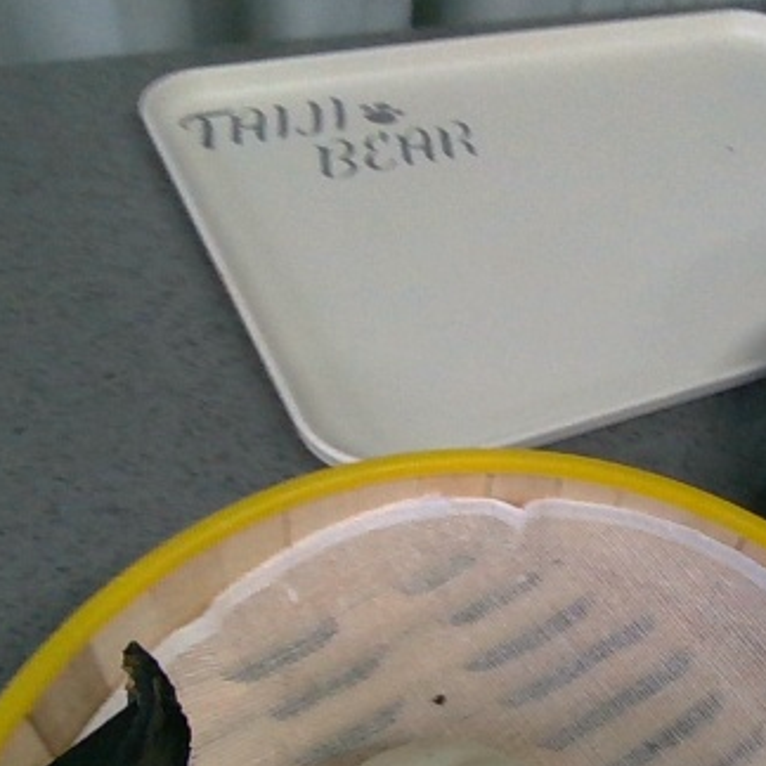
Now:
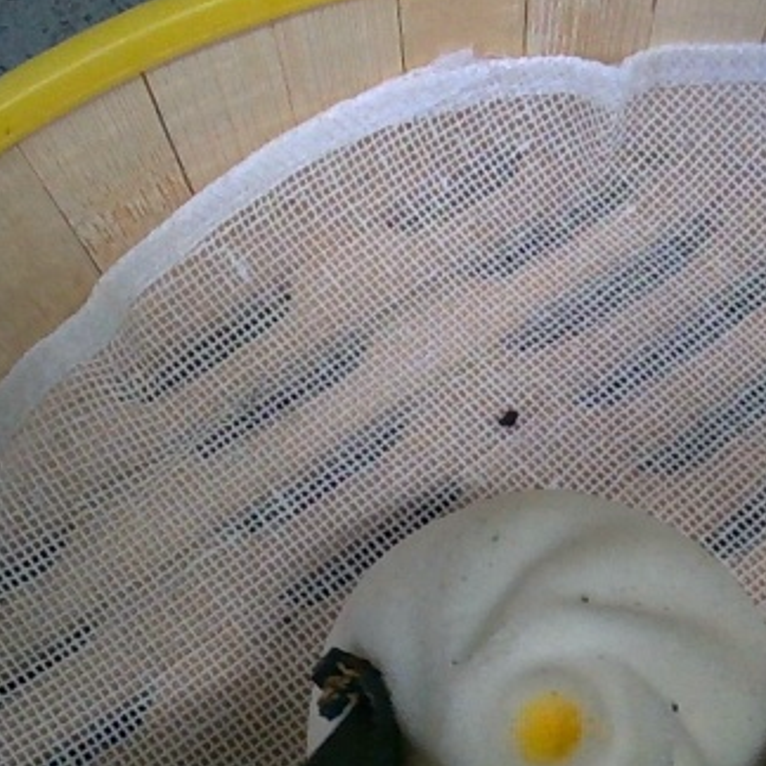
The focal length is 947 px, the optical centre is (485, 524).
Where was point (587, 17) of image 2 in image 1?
[518, 493]
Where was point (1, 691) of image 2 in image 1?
out of view
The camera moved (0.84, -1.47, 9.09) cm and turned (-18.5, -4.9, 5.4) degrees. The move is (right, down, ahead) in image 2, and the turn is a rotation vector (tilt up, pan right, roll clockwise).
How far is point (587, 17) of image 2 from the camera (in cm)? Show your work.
Same point in image 1: (518, 493)
Lens distortion: small
Corrected for the turn = (518, 493) rotated by (18.5, 4.9, -5.4) degrees = (587, 164)
Shift in y = 164 - 17 = 147 px
Pixels from centre = 164 - 524 = -360 px
Depth = (focal length * move down - pixels from centre * move ahead) / shift = (947 * (-1.47) - (-360) * 9.09) / 147 = (-1392.09 - (-3272.4)) / 147 = 1880.31 / 147 = 12.8 cm
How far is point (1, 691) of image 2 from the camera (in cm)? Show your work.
Same point in image 1: out of view, so can't triangulate
Depth ≈ 11.7 cm
